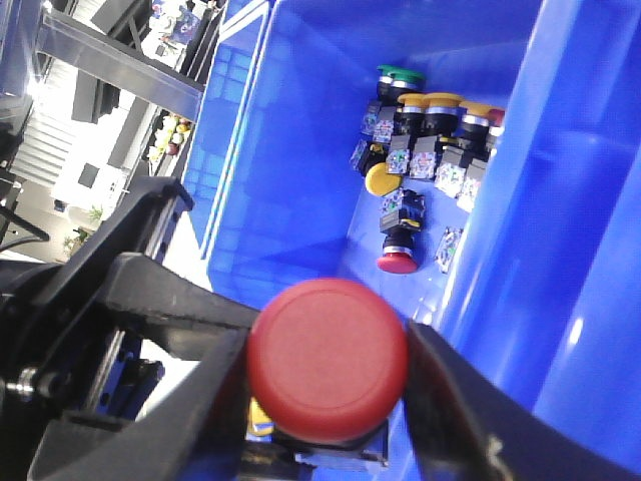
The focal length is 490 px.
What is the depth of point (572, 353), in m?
0.130
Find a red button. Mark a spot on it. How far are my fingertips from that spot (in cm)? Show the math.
Where the fingertips would meet: pixel (330, 364), depth ≈ 11.7 cm
Red button: pixel (328, 346), depth ≈ 10.4 cm
Forward = object depth - fingertip depth = 10.4 - 11.7 = -1.3 cm
Right of the fingertips ≈ -0.1 cm
Down from the fingertips ≈ -0.7 cm
Distance = sqrt(forward^2 + right^2 + down^2) = sqrt((-1.3)^2 + (-0.1)^2 + (-0.7)^2) = 1.5 cm
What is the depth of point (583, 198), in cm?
16.8
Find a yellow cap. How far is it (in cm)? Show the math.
Location: (382, 182)
Edge pixels: (371, 194), (388, 173)
Apparent size = sqrt((388 - 371)^2 + (194 - 173)^2) = 27 px
Actual size ≈ 2.7 cm
Depth = focal length * actual size / apparent size = 490 * 2.7 / 27 = 49.0 cm
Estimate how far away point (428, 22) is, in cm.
40.8
